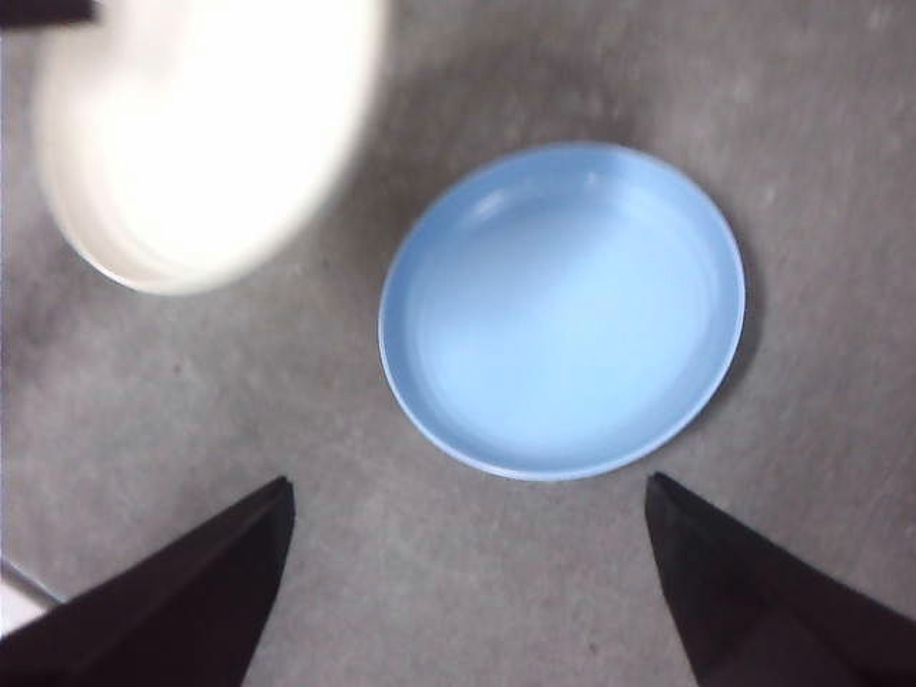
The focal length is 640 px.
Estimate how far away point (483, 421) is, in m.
0.357
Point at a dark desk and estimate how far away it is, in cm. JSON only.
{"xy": [173, 388], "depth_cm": 43.2}
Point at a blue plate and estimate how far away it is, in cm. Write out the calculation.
Pixel: (561, 307)
Edges: (379, 312), (744, 312)
Size in the image = 744 - 379 = 365 px
Real size ≈ 19.8 cm
Depth = focal length * real size / size in the image = 640 * 19.8 / 365 = 34.7 cm
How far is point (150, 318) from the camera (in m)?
0.463
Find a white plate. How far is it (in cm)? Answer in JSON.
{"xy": [208, 129], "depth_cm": 29.5}
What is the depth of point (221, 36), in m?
0.290
